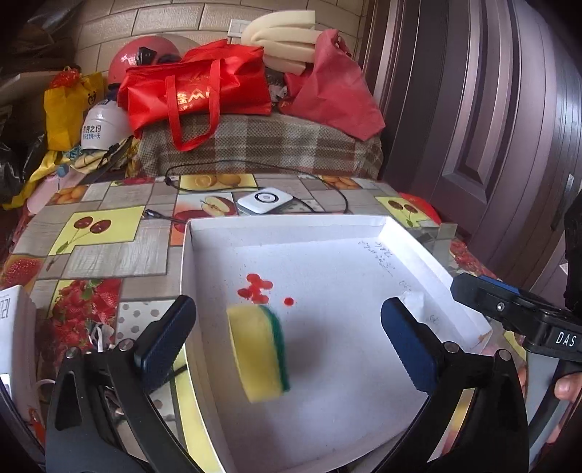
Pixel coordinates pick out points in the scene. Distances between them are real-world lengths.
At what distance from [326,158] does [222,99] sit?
0.330 meters

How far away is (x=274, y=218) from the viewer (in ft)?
0.891

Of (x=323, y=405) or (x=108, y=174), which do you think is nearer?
(x=323, y=405)

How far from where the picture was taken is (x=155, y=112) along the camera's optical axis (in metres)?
0.395

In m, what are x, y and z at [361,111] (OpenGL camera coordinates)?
(0.204, 0.357, -0.537)

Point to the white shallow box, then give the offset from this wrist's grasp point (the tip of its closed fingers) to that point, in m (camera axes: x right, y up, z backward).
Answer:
(327, 232), offset (0.055, 0.043, -0.180)

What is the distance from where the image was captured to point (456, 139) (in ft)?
1.847

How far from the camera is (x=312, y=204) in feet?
1.391

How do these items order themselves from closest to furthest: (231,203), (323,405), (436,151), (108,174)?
1. (323,405)
2. (231,203)
3. (108,174)
4. (436,151)

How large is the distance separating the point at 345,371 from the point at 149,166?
60.8 centimetres

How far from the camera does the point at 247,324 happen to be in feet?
0.421

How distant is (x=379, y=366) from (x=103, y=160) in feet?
2.433

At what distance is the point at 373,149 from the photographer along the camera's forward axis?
62.2 centimetres

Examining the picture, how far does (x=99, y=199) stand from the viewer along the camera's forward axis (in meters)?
0.312

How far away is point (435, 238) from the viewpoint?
304mm

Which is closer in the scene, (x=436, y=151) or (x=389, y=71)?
(x=389, y=71)

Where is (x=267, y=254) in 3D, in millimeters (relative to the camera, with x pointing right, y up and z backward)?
(-26, -19, -269)

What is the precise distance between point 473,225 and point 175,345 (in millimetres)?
811
